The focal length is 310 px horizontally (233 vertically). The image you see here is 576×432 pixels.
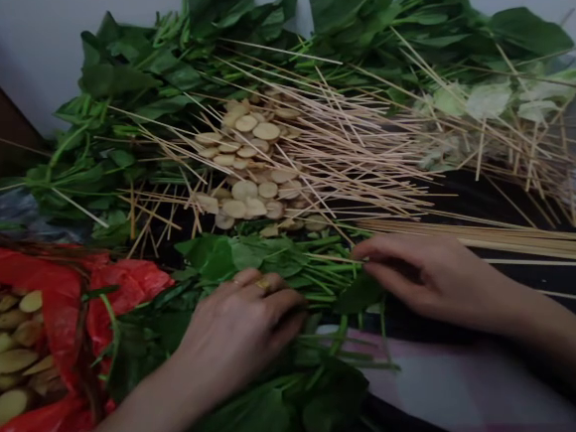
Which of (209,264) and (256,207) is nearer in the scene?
(209,264)

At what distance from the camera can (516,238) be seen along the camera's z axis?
0.393m

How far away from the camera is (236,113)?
397mm

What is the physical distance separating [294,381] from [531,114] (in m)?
0.484

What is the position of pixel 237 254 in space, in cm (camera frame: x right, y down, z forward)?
(-5.5, 5.4, 34.9)

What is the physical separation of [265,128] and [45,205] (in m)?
0.323

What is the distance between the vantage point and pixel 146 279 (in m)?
0.347

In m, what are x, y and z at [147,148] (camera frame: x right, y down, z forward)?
(-0.211, -0.136, 0.456)

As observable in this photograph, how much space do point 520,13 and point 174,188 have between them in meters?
0.586

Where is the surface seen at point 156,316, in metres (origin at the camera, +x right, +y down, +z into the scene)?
(-0.131, 0.130, 0.329)

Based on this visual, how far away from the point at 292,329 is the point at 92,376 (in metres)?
0.173

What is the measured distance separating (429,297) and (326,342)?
123 millimetres

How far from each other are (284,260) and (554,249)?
12.91 inches

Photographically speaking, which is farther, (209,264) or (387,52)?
(387,52)

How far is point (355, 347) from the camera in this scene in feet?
1.013

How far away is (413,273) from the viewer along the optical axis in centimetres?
24.8

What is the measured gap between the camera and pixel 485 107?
0.413 metres

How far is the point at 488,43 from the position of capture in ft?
1.232

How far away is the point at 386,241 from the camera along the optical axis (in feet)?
0.791

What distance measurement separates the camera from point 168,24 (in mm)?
398
